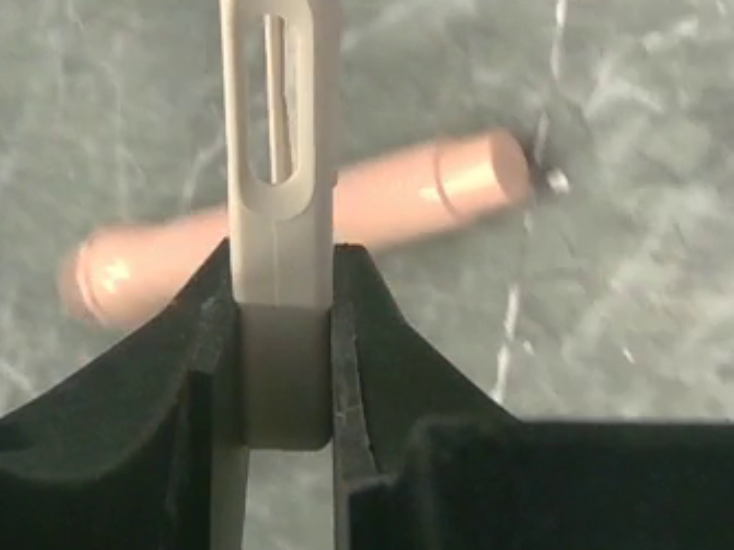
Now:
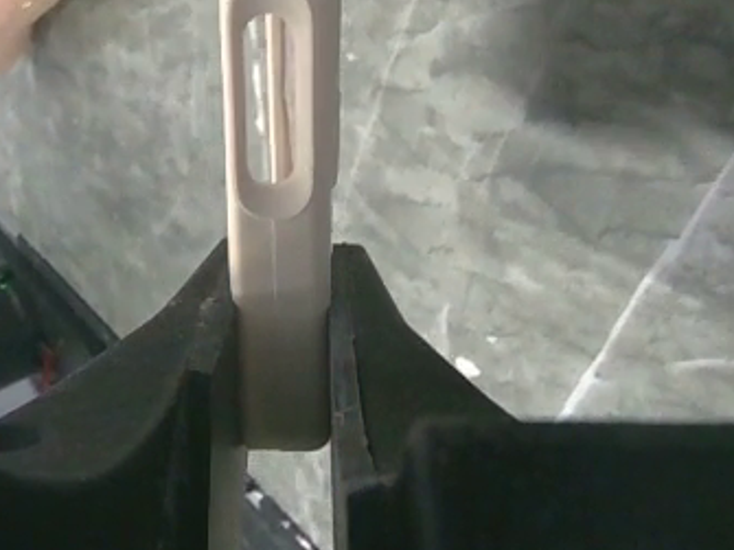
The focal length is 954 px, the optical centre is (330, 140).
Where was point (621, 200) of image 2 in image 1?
out of view
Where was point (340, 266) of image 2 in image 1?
on the gripper
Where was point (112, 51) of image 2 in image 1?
hidden
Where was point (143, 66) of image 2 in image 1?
hidden
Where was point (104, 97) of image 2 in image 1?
hidden
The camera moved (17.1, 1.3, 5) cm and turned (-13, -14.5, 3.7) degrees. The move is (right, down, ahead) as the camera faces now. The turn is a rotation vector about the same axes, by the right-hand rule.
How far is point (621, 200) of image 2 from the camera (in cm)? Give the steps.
Match in image 1: out of view, so can't triangulate
Depth ≈ 17.8 cm
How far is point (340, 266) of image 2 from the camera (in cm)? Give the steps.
Match in image 1: it moves with the camera, so can't triangulate
Depth ≈ 12.9 cm
